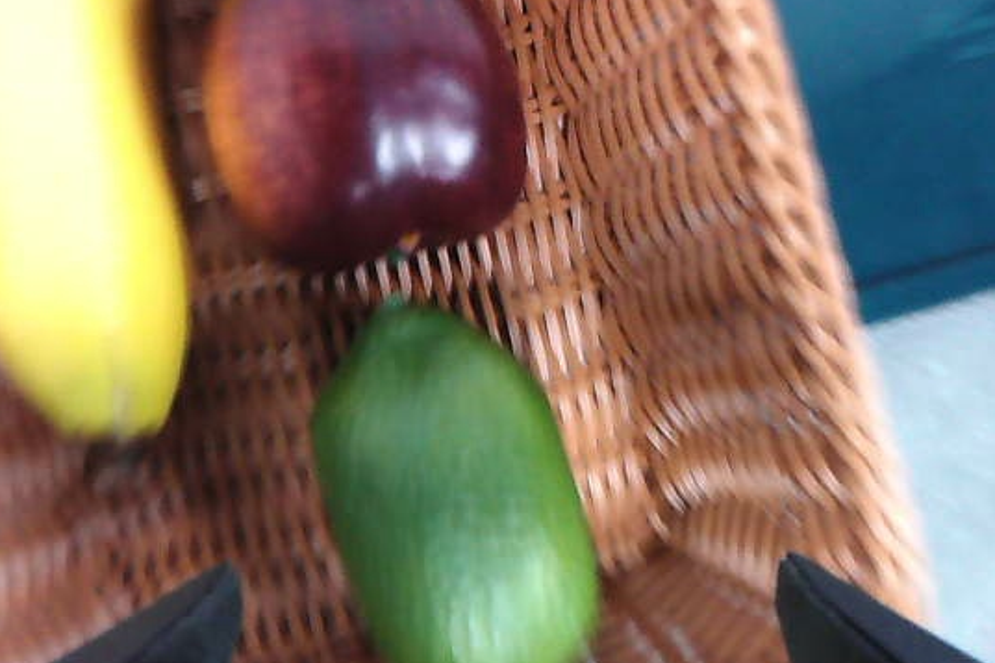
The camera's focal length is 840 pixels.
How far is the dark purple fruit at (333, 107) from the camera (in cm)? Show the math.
Real size ~ 6.1 cm
Endpoints: (208, 138), (512, 64)
Apparent size = sqrt((512 - 208)**2 + (138 - 64)**2) = 313 px
Distance = focal length * real size / apparent size = 840 * 6.1 / 313 = 16.4 cm
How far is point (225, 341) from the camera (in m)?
0.208
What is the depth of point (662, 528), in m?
0.213
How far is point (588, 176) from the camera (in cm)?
21.3
